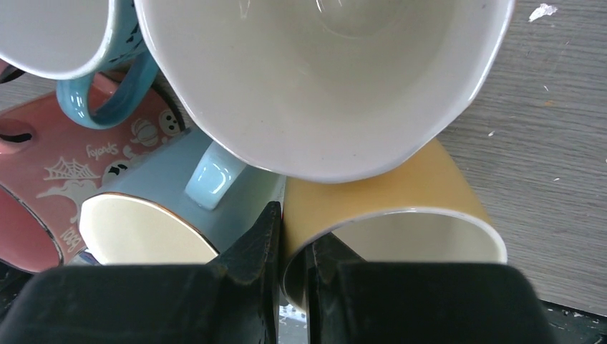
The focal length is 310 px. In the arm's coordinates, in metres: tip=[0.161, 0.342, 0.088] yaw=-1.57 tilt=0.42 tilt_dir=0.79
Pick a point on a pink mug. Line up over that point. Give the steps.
Pink mug: at (64, 158)
Spot straight below the gripper: (329, 142)
Gap right in the image: about -0.118 m
Gap up in the image: about 0.019 m (measured in the arm's xy plane; from this camera angle, the point appears below the landing spot)
Image right, in the arm's axes = (cos(yaw), sin(yaw)) = (cos(-1.57), sin(-1.57)) = (0.001, -1.000)
Image up, in the arm's axes = (-sin(yaw), cos(yaw)) = (1.000, 0.001)
Move = gap right * image right + gap up * image up = -0.118 * (0.001, -1.000) + 0.019 * (1.000, 0.001) = (0.019, 0.118) m
Goal = tip + move = (0.161, 0.342) + (0.019, 0.118) = (0.180, 0.460) m
Length of the move = sqrt(0.019^2 + 0.118^2) = 0.120 m
Lined up already (within 0.02 m)? 0.120 >= 0.02, so no
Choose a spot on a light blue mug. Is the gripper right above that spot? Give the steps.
Light blue mug: at (146, 226)
Spot straight below the gripper: (329, 142)
Gap right in the image: about -0.057 m
Gap up in the image: about 0.005 m (measured in the arm's xy plane; from this camera angle, the point appears below the landing spot)
Image right, in the arm's axes = (cos(yaw), sin(yaw)) = (cos(-1.57), sin(-1.57)) = (0.001, -1.000)
Image up, in the arm's axes = (-sin(yaw), cos(yaw)) = (1.000, 0.001)
Move = gap right * image right + gap up * image up = -0.057 * (0.001, -1.000) + 0.005 * (1.000, 0.001) = (0.005, 0.057) m
Goal = tip + move = (0.161, 0.342) + (0.005, 0.057) = (0.166, 0.399) m
Length of the move = sqrt(0.005^2 + 0.057^2) = 0.057 m
Lined up (within 0.02 m)? 0.057 >= 0.02, so no
